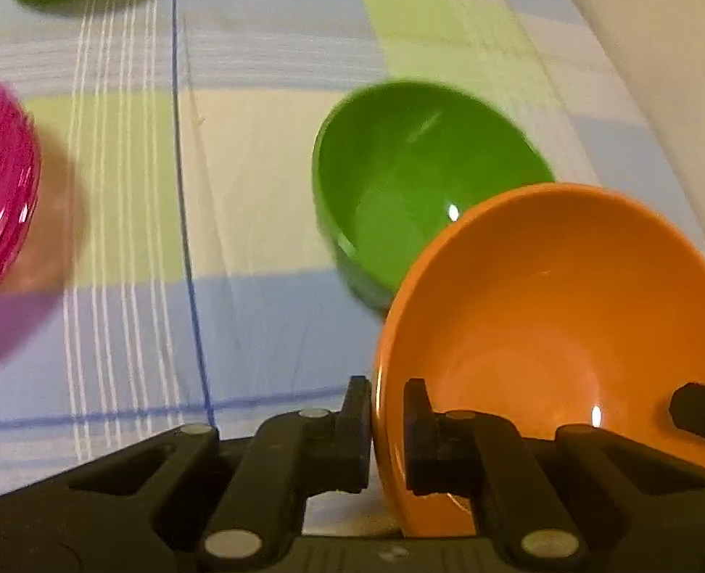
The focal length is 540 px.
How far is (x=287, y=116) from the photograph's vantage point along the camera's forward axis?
374 mm

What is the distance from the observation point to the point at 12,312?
266 millimetres

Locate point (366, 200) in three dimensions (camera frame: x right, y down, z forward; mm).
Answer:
(9, -54, 339)

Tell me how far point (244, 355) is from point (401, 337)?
158 millimetres

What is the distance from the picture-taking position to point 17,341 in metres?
0.261

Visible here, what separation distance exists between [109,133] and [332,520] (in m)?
0.279

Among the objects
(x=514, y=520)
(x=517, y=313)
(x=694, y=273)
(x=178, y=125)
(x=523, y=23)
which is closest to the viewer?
(x=514, y=520)

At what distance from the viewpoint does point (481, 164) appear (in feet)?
1.108

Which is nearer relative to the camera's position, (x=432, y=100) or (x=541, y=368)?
(x=541, y=368)

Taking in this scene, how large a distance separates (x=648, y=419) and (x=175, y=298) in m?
0.253

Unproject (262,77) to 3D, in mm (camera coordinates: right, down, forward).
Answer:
(-70, -155, 382)

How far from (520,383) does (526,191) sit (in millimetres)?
86

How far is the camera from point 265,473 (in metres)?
0.082

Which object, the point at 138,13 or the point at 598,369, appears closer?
the point at 598,369

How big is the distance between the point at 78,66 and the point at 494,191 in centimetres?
31.3

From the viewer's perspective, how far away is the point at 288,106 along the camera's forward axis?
378mm

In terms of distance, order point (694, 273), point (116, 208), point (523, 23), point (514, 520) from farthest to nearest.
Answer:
point (523, 23), point (116, 208), point (694, 273), point (514, 520)

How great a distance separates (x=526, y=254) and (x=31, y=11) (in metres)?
0.420

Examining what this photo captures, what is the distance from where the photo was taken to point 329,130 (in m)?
0.288

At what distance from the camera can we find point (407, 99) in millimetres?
316

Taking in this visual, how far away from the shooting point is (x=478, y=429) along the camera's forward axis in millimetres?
101

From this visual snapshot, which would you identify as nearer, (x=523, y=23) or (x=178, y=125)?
(x=178, y=125)

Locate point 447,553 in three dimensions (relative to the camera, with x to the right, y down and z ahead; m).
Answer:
(0.011, 0.033, 0.060)
